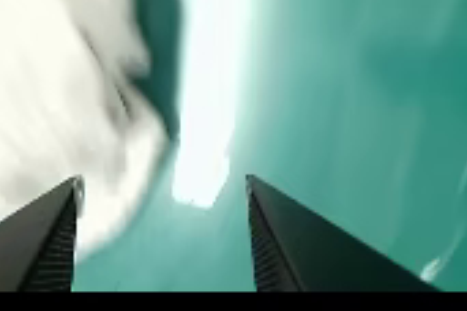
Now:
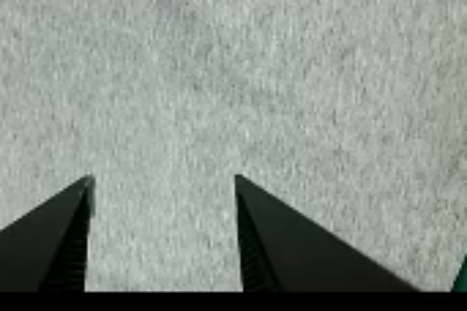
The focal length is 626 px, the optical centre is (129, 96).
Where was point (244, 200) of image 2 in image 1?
on the gripper
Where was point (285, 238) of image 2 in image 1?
on the gripper
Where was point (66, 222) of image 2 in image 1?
on the gripper
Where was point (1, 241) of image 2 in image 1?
on the gripper
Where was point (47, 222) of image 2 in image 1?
on the gripper
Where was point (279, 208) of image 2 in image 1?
on the gripper
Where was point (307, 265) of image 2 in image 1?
on the gripper
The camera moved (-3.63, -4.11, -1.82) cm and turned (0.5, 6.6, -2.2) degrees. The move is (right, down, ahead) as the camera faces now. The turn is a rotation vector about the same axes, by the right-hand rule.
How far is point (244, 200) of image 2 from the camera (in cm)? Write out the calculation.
Same point in image 1: it moves with the camera, so can't triangulate
Estimated depth ≈ 14.8 cm
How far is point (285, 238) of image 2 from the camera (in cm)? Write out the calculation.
Same point in image 1: it moves with the camera, so can't triangulate
Estimated depth ≈ 12.4 cm
